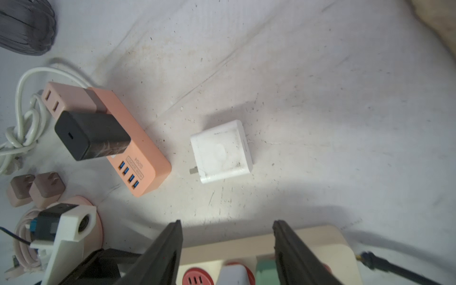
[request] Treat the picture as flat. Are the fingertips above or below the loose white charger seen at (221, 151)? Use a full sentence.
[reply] In the picture, the fingertips are below the loose white charger seen at (221, 151).
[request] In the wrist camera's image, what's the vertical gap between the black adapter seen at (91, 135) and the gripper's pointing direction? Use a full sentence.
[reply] In the gripper frame, the vertical correction needed to align with the black adapter seen at (91, 135) is 0.018 meters up.
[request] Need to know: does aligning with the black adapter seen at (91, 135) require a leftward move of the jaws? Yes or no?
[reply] Yes.
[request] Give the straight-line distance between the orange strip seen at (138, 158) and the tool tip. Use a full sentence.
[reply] The orange strip seen at (138, 158) lies roughly 0.156 meters from the fingertips.
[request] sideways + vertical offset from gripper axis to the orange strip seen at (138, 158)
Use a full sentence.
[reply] The sideways and vertical offset from the gripper's axis to the orange strip seen at (138, 158) is 0.111 meters left and 0.022 meters down.
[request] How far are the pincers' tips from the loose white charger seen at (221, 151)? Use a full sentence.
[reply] The distance from the fingertips to the loose white charger seen at (221, 151) is 0.083 meters.
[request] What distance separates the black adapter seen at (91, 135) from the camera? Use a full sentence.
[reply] The camera is separated from the black adapter seen at (91, 135) by 0.163 meters.
